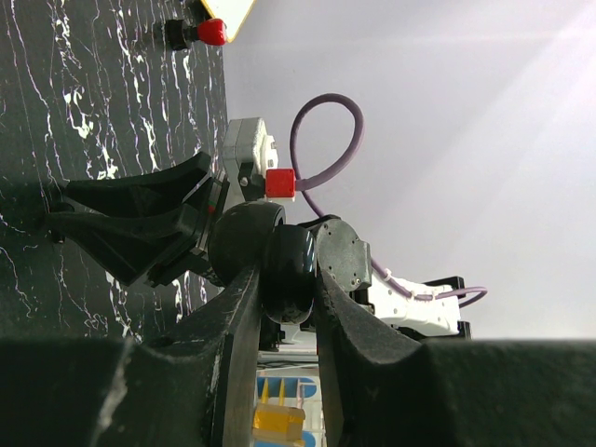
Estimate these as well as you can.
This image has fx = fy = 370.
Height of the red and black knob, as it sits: 7.6 cm.
